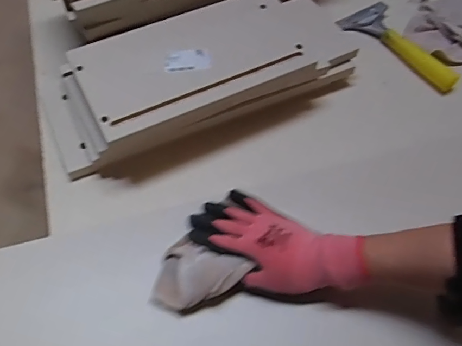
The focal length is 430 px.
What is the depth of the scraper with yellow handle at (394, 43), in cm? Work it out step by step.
Endpoints: (355, 12), (459, 79)
Physical size ~ 20.3 cm
Size in pixels = sqrt((459 - 355)**2 + (79 - 12)**2) = 124 px
Distance from the camera = focal length * physical size / size in pixels = 430 * 20.3 / 124 = 70.4 cm
